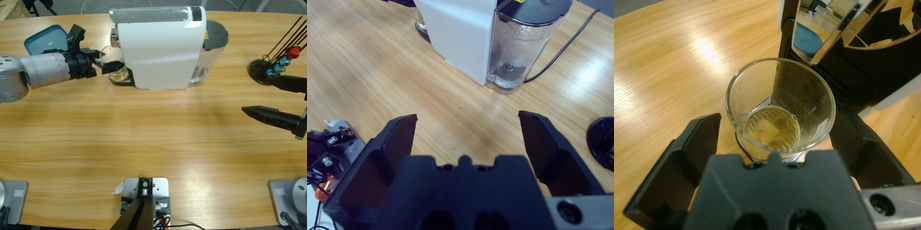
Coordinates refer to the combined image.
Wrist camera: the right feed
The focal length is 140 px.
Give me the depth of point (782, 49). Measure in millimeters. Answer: 123 mm.
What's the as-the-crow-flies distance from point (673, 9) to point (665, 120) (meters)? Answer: 0.246 m.
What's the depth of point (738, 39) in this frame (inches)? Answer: 10.4 in.
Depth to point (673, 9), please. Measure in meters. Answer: 0.275 m.
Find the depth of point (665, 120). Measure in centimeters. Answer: 18.7 cm.
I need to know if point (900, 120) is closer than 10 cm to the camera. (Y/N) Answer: N.
